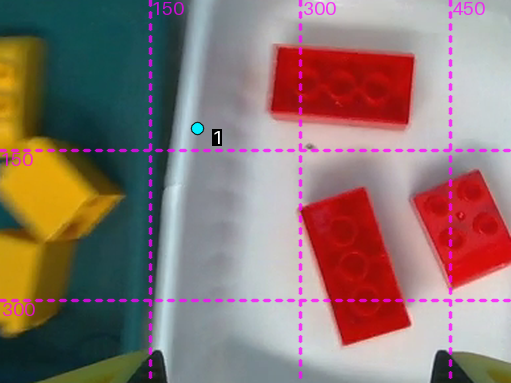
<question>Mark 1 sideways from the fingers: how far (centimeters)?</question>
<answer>Around 4 cm to the left.</answer>
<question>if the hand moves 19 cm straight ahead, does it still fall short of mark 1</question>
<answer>no</answer>
